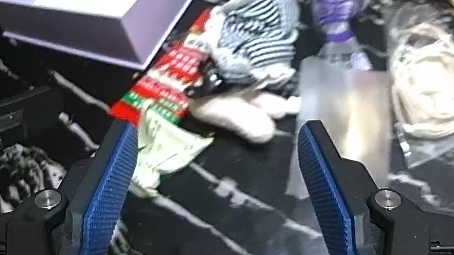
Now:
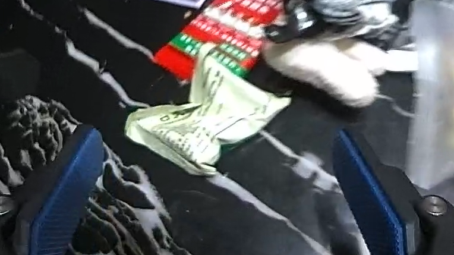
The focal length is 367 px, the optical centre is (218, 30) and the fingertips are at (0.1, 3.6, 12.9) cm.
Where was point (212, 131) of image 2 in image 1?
[153, 164]
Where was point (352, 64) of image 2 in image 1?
[256, 111]
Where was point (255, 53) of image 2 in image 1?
[185, 105]
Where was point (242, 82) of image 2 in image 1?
[174, 128]
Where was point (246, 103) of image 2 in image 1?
[178, 143]
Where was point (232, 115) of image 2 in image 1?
[167, 152]
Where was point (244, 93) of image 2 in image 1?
[176, 136]
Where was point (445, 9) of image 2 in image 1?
[327, 65]
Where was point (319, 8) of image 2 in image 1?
[222, 73]
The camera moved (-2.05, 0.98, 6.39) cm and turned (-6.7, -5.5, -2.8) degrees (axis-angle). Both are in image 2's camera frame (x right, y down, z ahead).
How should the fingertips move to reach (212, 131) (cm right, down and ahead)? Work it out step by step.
Same point in image 1: (153, 164)
Lens distortion: too large to triangulate
Depth by eye ≈ 17.0 cm
Right of the camera = (x − centre x) × depth ÷ focal length = (212 − 218) × 17.0 ÷ 367 = -0.3 cm
Down from the camera = (y − centre y) × depth ÷ focal length = (131 − 30) × 17.0 ÷ 367 = 4.7 cm
From the fingertips = (right, down, depth) − fingertips = (-0.3, 4.7, 17.0) − (0.1, 3.6, 12.9) = (-0.4, 1.1, 4.1) cm
If I closed now, would that point be between the fingertips? no
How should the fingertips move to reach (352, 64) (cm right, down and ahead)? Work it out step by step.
Same point in image 1: (256, 111)
Lens distortion: too large to triangulate
Depth by eye ≈ 16.5 cm
Right of the camera ≈ 6.3 cm
Down from the camera ≈ 1.6 cm
From the fingertips = (right, down, depth) − fingertips = (6.3, 1.6, 16.5) − (0.1, 3.6, 12.9) = (6.2, -2.0, 3.6) cm
If I closed now, would that point be between the fingertips? no
